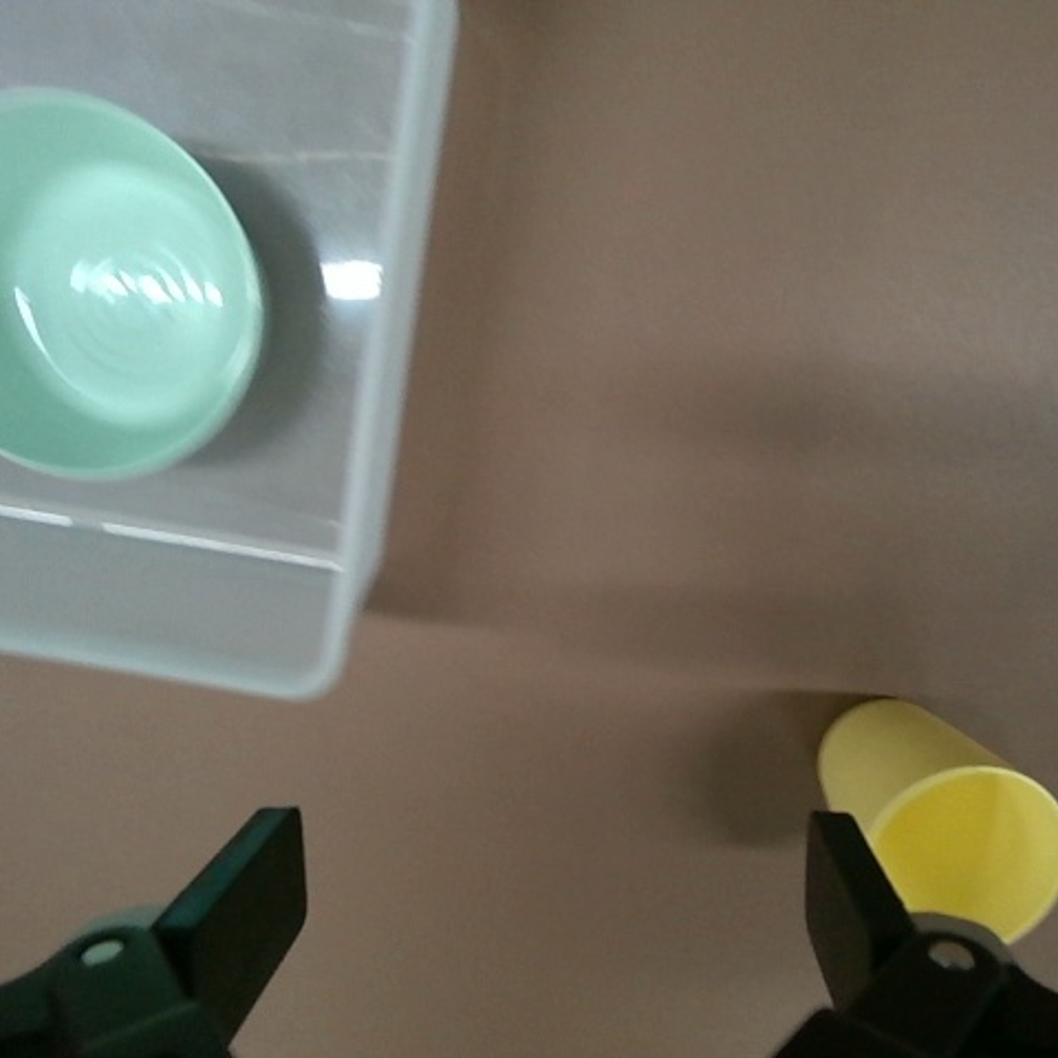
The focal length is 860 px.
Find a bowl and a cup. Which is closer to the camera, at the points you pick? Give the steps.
Bowl: pixel (80, 298), depth ≈ 31.8 cm
Cup: pixel (970, 838), depth ≈ 35.4 cm
Depths: 31.8 < 35.4
Closer: bowl
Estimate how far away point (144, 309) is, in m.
0.32
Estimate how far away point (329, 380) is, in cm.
32.8
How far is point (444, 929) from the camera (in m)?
0.39
